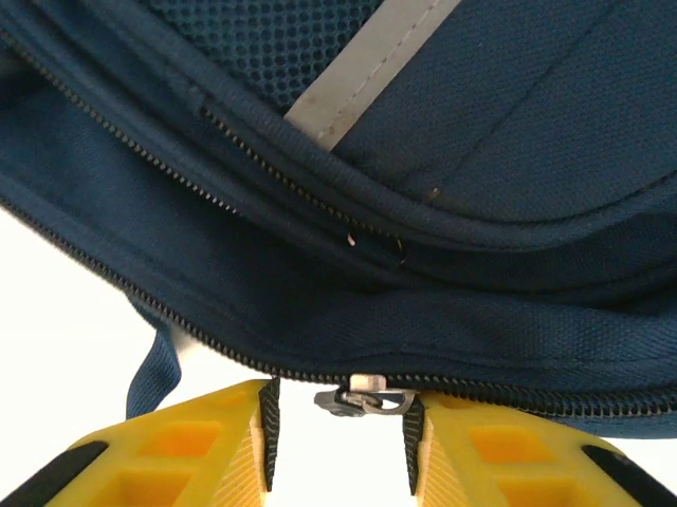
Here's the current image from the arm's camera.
Prompt: Along the viewing direction, how far away is the point at (20, 458)? Reply in plain English.
Response: 17 centimeters or so.

Prompt: Checking: how far is the point at (463, 364) from the point at (20, 458)? Reply in plain English.
Response: They're about 19 centimeters apart.

Prompt: What distance separates the point at (497, 449) from the camera? Reply in plain English.
Response: 7 centimeters, roughly.

Prompt: What depth would a depth sensor at the camera report for the point at (642, 96)? Reply in plain English.
Response: The camera is 8 centimeters from the point at (642, 96).

